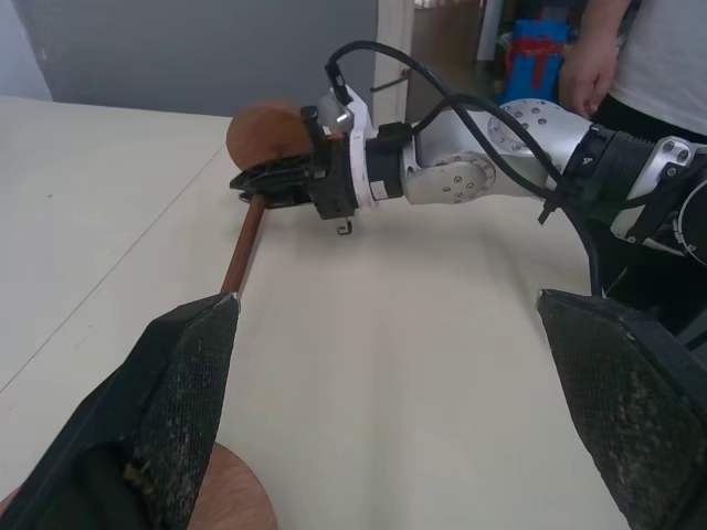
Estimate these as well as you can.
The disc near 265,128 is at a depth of 347 mm.
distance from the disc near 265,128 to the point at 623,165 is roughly 253 mm
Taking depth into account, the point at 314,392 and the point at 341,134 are 175 mm apart.
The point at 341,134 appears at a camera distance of 306 mm.
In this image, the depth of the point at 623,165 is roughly 261 mm.
